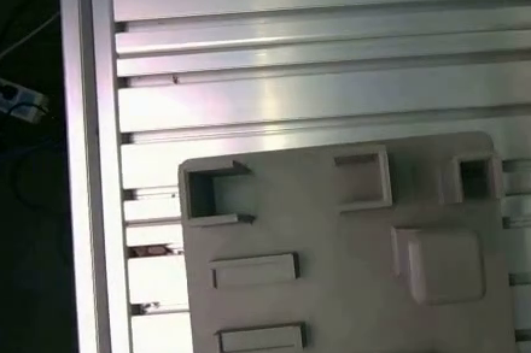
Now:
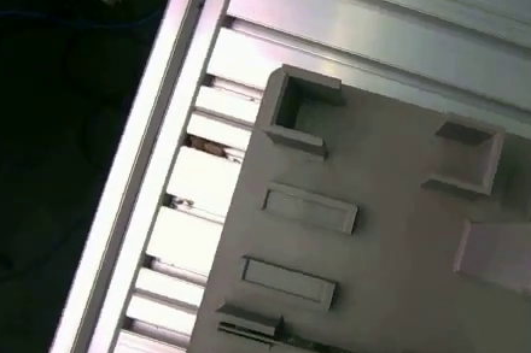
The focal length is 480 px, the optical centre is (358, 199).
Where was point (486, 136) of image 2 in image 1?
[374, 155]
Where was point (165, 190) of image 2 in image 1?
[130, 302]
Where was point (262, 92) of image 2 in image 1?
[177, 186]
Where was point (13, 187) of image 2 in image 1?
[17, 324]
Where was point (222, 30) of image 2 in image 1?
[123, 147]
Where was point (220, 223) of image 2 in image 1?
[187, 311]
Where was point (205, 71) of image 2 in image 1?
[123, 188]
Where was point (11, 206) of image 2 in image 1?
[22, 342]
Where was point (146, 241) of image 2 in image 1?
[131, 351]
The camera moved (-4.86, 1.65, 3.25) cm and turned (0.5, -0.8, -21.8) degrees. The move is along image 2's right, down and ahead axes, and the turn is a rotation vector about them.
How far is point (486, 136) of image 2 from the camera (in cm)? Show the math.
In image 1: (374, 155)
Lens distortion: small
With the camera's turn undone = (374, 155) rotated by (-0.5, 0.8, 21.8) degrees = (395, 169)
Parallax in x = 395 − 486 = -91 px
Pixels from centre = 395 − 358 = 37 px
Depth = (focal length × move right − pixels from centre × move ahead) ÷ parallax = (480 × (-4.86) − 37 × 3.25) ÷ (-91) = (-2332.8 − 120.25) ÷ (-91) = -2453.05 ÷ (-91) = 27.0 cm
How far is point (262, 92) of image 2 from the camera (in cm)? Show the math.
In image 1: (177, 186)
Lens distortion: small
With the camera's turn undone = (177, 186) rotated by (-0.5, 0.8, 21.8) degrees = (201, 125)
Parallax in x = 201 − 262 = -61 px
Pixels from centre = 201 − 358 = -157 px
Depth = (focal length × move right − pixels from centre × move ahead) ÷ parallax = (480 × (-4.86) − (-157) × 3.25) ÷ (-61) = (-2332.8 − (-510.25)) ÷ (-61) = -1822.55 ÷ (-61) = 29.9 cm
